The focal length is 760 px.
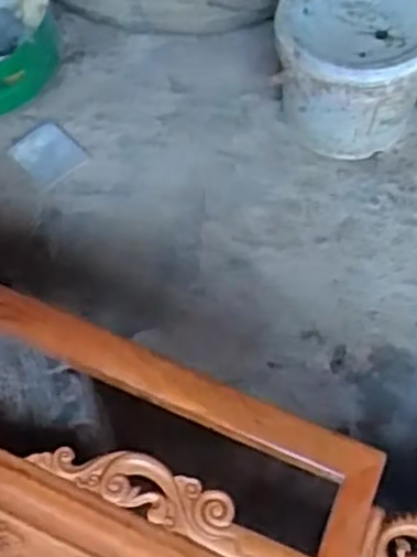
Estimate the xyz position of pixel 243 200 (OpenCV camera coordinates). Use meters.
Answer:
(0.044, -0.096, 0.934)

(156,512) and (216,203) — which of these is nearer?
(156,512)

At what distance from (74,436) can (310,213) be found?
421 mm

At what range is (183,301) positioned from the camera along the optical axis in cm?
87.2

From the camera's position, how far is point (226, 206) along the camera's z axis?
0.930 metres

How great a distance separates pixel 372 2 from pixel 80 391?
0.545 meters

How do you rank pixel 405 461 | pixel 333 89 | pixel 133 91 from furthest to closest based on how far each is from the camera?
pixel 133 91 → pixel 333 89 → pixel 405 461

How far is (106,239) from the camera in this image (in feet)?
3.009

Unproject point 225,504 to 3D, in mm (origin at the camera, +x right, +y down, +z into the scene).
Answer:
(13, 179, 610)

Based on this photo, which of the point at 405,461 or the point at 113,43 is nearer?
the point at 405,461

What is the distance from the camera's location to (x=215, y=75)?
103.1cm

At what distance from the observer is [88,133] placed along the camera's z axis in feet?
3.324

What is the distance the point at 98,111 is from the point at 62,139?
2.68 inches

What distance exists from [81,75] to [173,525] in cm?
68.9

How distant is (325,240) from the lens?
905 millimetres

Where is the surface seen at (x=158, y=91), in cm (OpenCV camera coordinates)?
(-6.8, -25.7, 103.3)

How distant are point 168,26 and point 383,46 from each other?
34.0 cm

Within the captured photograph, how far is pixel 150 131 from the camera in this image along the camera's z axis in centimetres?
99.8

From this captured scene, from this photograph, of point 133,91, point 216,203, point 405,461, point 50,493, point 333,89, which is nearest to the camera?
point 50,493

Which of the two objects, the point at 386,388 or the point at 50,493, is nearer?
the point at 50,493

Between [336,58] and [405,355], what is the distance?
0.332m

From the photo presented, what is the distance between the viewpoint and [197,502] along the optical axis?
2.002 ft

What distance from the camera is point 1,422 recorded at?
66.1 centimetres
